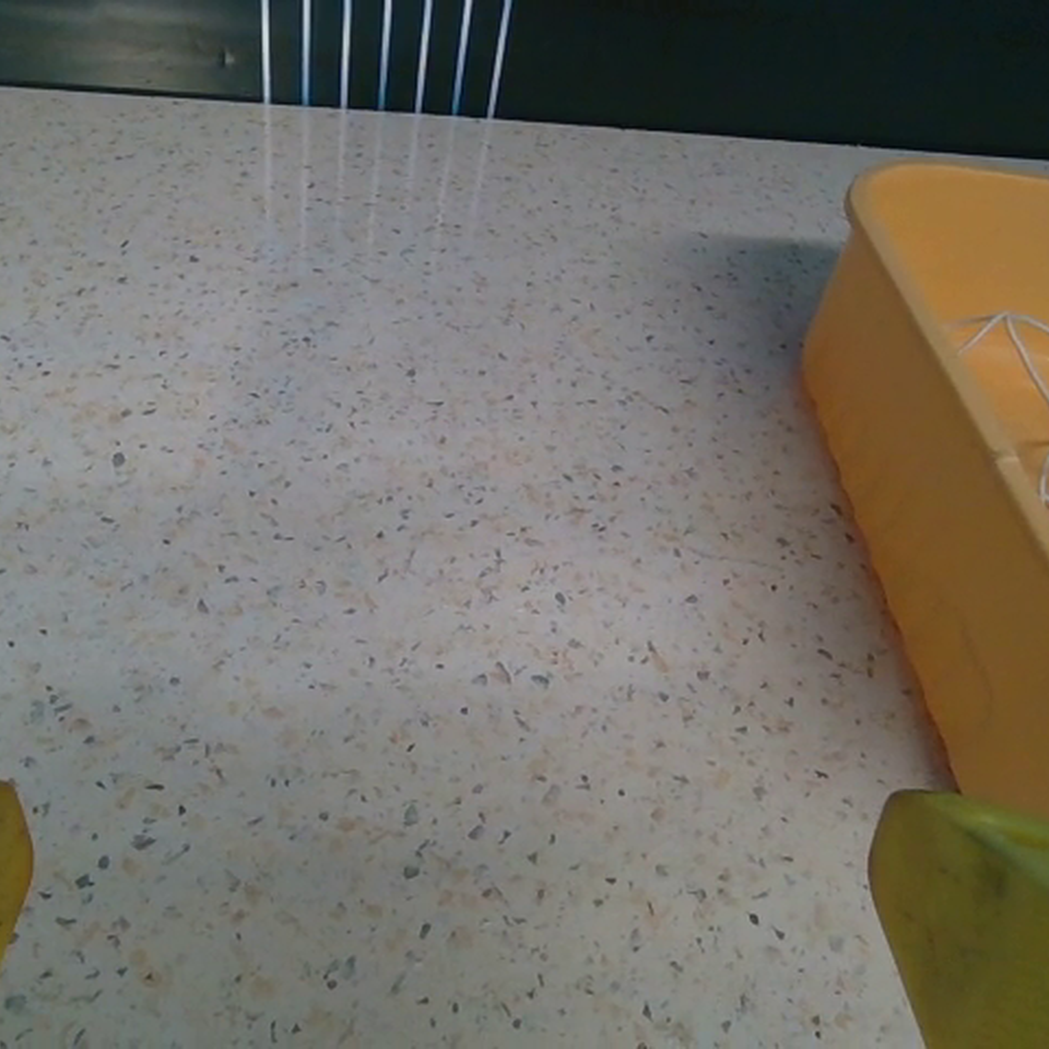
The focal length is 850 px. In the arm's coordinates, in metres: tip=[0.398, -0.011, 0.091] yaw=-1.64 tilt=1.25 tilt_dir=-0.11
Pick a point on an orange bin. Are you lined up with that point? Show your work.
Orange bin: pixel (943, 435)
Going straight down, the gripper lands at: (387, 1030)
Error right in the image ≈ 0.119 m
Error up in the image ≈ 0.111 m
Image right, in the arm's axes = (cos(yaw), sin(yaw)) = (cos(-1.64), sin(-1.64)) = (-0.069, -0.998)
Image up, in the arm's axes = (-sin(yaw), cos(yaw)) = (0.998, -0.069)
Move = error right × image right + error up × image up = 0.119 × (-0.069, -0.998) + 0.111 × (0.998, -0.069) = (0.103, -0.126) m
Target = tip + move = (0.398, -0.011) + (0.103, -0.126) = (0.501, -0.137) m
Distance to move = √(0.103² + (-0.126)²) = 0.163 m
Lined up (within 0.02 m)? 0.163 ≥ 0.02, so no
